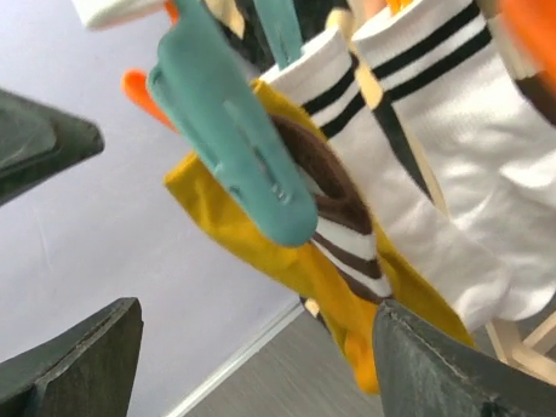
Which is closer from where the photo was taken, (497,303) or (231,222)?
(231,222)

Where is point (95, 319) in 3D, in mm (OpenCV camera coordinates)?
(-44, 26, 122)

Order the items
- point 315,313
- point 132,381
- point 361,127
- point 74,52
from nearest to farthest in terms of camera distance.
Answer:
point 132,381, point 361,127, point 74,52, point 315,313

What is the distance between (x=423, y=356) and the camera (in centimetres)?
10.2

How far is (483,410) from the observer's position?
2.91 inches

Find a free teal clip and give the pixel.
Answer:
[223,131]

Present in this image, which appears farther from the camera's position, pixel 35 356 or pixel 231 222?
pixel 231 222

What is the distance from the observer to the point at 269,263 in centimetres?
26.3

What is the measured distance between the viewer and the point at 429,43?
0.33m

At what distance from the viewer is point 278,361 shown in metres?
0.69

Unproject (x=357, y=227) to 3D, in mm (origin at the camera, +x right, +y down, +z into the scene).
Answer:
(27, 7, 181)

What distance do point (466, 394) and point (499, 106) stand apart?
292mm

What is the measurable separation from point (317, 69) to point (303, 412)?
43.6cm

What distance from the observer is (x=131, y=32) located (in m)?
0.65

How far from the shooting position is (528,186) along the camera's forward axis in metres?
0.35

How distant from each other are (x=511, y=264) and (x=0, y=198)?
0.35m

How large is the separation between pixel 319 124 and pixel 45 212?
46.7 centimetres

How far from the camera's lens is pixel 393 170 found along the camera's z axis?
0.33m
